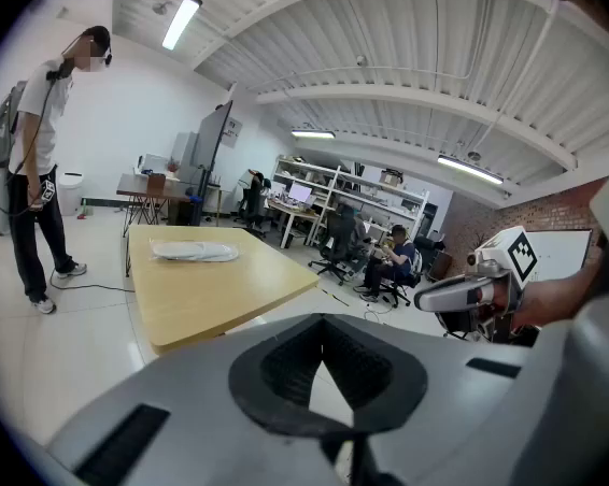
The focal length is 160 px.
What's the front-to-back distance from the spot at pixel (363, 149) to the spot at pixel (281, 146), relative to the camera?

0.75 metres

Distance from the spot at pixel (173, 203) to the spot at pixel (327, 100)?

3.18 metres

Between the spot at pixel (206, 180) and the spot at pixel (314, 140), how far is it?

3.37 metres

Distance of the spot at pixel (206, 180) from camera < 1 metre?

no

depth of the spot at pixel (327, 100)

2.35 metres

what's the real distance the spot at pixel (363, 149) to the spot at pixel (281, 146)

2.20 metres

